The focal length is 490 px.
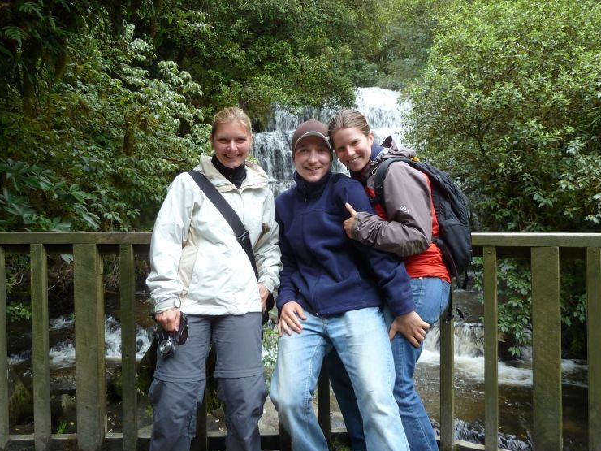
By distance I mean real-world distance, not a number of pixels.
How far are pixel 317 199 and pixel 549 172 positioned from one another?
7.50 m

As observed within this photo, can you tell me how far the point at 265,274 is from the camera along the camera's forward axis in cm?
241

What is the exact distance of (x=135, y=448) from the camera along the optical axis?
262cm

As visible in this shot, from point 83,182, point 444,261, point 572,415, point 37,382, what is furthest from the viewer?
point 572,415

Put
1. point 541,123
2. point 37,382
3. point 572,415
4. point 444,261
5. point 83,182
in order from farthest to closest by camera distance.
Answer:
point 541,123
point 572,415
point 83,182
point 37,382
point 444,261

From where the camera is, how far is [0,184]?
3703mm

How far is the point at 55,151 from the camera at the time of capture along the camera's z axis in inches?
176

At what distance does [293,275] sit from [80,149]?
12.2ft

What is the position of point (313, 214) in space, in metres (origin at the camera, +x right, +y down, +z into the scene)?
(0.06, -0.05, 2.30)

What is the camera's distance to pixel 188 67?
15957mm

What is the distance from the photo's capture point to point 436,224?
2199 millimetres

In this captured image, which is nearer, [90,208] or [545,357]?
[545,357]

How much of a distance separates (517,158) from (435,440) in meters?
7.40

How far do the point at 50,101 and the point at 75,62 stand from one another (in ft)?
2.07

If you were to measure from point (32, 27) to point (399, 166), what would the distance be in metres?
2.57

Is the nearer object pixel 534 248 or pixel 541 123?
pixel 534 248

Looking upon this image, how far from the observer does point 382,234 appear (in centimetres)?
205

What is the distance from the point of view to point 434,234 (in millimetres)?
2198

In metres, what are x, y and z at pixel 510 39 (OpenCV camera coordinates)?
(3.81, -3.37, 8.91)

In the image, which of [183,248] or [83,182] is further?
[83,182]

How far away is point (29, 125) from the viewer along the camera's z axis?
13.8ft

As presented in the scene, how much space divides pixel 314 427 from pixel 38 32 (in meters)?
3.05

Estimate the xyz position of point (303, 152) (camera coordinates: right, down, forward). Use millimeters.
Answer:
(13, -346, 2317)
